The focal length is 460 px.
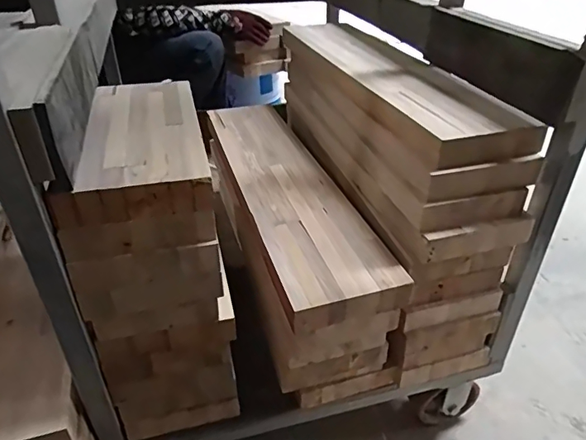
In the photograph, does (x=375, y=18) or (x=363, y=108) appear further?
(x=375, y=18)

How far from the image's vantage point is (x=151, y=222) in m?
0.463

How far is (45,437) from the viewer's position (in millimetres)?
515

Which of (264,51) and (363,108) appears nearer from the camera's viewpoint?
(363,108)

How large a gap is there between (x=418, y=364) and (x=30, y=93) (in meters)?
0.576

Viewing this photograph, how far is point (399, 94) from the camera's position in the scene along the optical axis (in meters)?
0.676

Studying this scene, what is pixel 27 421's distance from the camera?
1.738 feet

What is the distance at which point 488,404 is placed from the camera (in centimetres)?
90.5

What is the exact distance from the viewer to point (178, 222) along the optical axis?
47.0 cm

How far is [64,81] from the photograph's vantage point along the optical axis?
17.95 inches

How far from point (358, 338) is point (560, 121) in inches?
13.60

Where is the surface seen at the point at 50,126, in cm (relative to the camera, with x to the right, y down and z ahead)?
(-20.0, -7.8, 39.0)

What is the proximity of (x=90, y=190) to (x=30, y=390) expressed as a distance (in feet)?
0.966

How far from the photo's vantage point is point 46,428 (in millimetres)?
517

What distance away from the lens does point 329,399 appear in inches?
26.04

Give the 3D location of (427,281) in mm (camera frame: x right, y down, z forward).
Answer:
(176, 80, 601)

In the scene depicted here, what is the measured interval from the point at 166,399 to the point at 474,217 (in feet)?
1.482

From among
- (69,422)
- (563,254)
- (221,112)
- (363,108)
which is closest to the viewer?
(69,422)

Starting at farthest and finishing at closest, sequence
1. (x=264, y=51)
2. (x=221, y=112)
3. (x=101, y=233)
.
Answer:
(x=264, y=51) → (x=221, y=112) → (x=101, y=233)

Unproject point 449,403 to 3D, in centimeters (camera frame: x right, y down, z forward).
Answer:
(27.6, 32.3, 81.1)

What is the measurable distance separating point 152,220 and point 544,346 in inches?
36.88

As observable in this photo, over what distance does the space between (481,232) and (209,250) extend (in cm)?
33.4

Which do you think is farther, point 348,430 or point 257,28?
point 257,28
